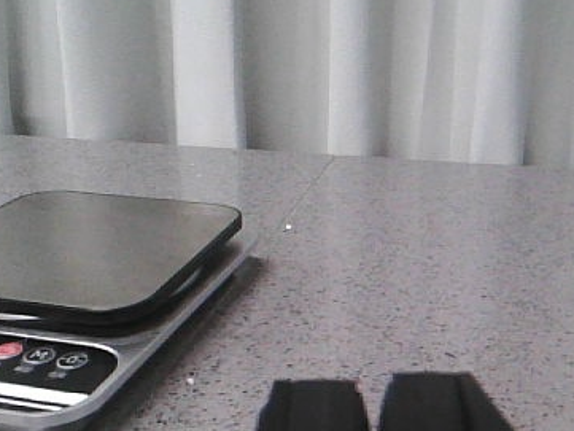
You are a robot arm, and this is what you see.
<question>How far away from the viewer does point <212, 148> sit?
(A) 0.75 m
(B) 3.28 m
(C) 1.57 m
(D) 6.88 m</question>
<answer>A</answer>
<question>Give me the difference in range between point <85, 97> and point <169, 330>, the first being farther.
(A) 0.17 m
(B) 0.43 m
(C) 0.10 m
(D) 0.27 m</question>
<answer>B</answer>
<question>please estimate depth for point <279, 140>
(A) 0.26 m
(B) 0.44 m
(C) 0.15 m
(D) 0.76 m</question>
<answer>D</answer>
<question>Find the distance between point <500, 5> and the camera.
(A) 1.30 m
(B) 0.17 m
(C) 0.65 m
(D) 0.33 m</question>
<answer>C</answer>
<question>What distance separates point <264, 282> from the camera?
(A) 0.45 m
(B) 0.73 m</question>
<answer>A</answer>
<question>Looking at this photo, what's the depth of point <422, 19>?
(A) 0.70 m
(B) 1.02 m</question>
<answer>A</answer>
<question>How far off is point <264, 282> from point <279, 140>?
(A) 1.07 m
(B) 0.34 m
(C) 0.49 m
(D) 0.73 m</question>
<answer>B</answer>
